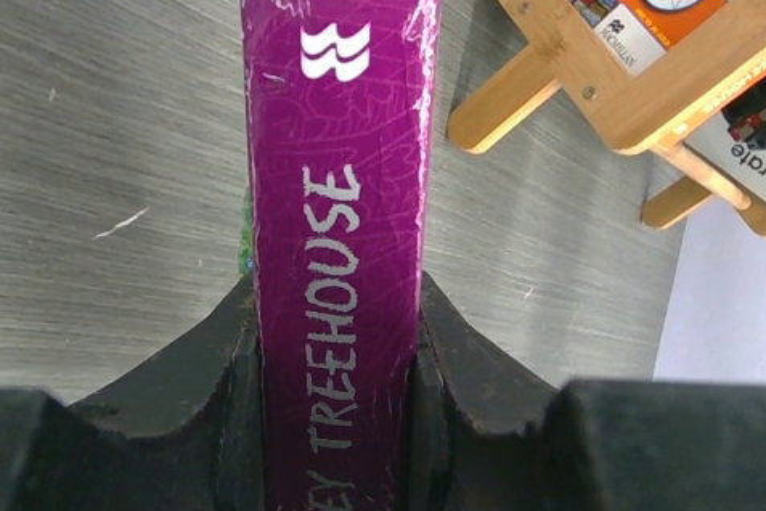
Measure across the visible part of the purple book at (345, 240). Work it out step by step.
True size ≈ 2.2 cm
Opposite edges: (255, 235), (421, 246)
Size in pixels = sqrt((421 - 255)^2 + (246 - 235)^2) = 166 px
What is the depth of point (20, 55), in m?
0.234
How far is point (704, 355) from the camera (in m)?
0.748
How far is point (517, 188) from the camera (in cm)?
48.8
